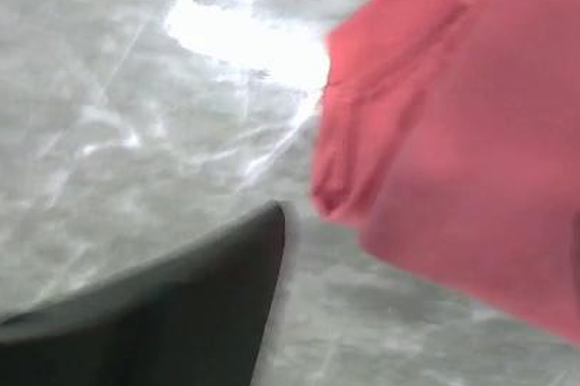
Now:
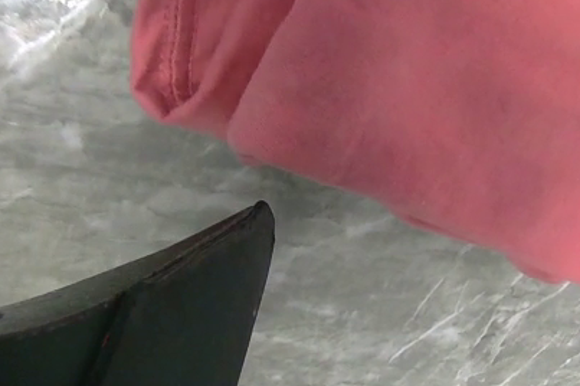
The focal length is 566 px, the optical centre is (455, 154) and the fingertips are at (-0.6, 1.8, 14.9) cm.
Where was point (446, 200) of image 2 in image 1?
[532, 300]
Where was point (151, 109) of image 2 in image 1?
[322, 209]
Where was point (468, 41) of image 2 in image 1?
[539, 168]
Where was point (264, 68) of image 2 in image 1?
[386, 183]
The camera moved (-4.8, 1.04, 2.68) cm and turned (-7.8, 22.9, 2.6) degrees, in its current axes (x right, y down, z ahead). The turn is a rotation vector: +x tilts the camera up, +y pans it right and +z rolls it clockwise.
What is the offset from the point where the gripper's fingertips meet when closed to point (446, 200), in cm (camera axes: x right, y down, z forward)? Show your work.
Same point in image 1: (532, 300)
Lens distortion: small
Corrected for the turn = (532, 300) rotated by (7.8, -22.9, -2.6) degrees = (307, 223)
Shift in x = 307 - 446 = -139 px
Pixels from centre = 307 - 455 = -148 px
Depth = (focal length * move right - pixels from centre * move ahead) / shift = (566 * (-4.8) - (-148) * 2.68) / (-139) = (-2716.8 - (-396.64)) / (-139) = -2320.16 / (-139) = 16.7 cm
Right of the camera = (x - centre x) * depth / focal length = (446 - 455) * 16.7 / 566 = -0.3 cm
Down from the camera = (y - centre y) * depth / focal length = (200 - 154) * 16.7 / 566 = 1.4 cm
Offset = (right, down, depth) - fingertips = (-0.3, 1.4, 16.7) - (-0.6, 1.8, 14.9) = (0.3, -0.4, 1.8) cm
Between the fingers? maybe
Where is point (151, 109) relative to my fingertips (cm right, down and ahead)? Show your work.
Same point in image 1: (322, 209)
Lens distortion: small
Corrected for the turn = (322, 209) rotated by (7.8, -22.9, -2.6) degrees = (45, 147)
Shift in x = 45 - 151 = -106 px
Pixels from centre = 45 - 455 = -410 px
Depth = (focal length * move right - pixels from centre * move ahead) / shift = (566 * (-4.8) - (-410) * 2.68) / (-106) = (-2716.8 - (-1098.8)) / (-106) = -1618 / (-106) = 15.3 cm
Right of the camera = (x - centre x) * depth / focal length = (151 - 455) * 15.3 / 566 = -8.2 cm
Down from the camera = (y - centre y) * depth / focal length = (109 - 154) * 15.3 / 566 = -1.2 cm
Offset = (right, down, depth) - fingertips = (-8.2, -1.2, 15.3) - (-0.6, 1.8, 14.9) = (-7.6, -3.0, 0.4) cm
Between the fingers? no
